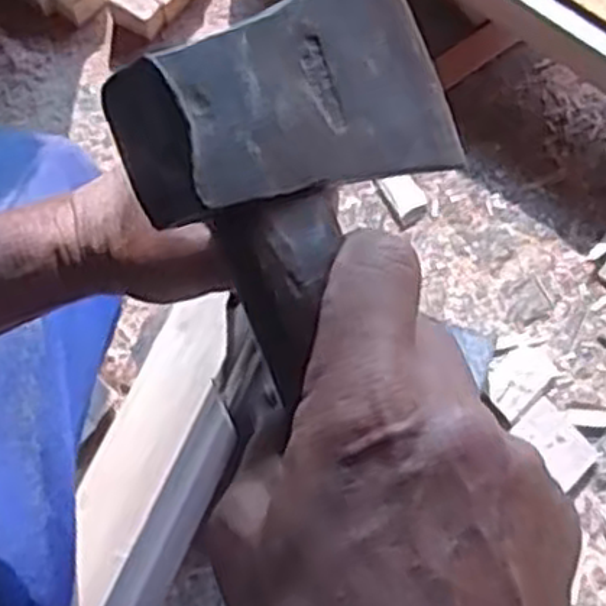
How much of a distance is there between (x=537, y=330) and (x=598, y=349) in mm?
49

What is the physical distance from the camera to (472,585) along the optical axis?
0.760ft

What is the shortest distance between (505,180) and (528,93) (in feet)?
0.288

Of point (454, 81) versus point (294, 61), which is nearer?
point (294, 61)

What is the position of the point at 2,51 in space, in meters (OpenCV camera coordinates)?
(-0.265, -0.224, 0.825)

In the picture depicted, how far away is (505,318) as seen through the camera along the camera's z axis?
0.756 metres

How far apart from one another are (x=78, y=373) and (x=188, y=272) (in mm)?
210

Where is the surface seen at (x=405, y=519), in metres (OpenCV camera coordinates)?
(0.025, 0.050, 0.230)

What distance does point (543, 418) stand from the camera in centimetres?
73.1

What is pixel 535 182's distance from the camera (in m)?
0.789

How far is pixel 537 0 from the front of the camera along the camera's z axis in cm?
72.7

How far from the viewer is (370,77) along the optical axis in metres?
0.292

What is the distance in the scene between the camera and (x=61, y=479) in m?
0.519

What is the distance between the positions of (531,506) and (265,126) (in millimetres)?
121

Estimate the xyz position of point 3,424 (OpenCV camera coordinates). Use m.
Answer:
(-0.152, 0.059, 0.510)

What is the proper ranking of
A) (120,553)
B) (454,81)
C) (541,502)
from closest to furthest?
(541,502) → (120,553) → (454,81)

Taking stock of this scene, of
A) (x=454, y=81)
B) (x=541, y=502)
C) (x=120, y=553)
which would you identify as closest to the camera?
(x=541, y=502)

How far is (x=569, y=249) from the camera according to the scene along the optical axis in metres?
0.768

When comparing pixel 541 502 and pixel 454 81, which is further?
pixel 454 81

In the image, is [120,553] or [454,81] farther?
[454,81]

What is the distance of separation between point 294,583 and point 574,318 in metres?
0.567

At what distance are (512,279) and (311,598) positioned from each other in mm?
569

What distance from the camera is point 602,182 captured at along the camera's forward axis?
785 mm
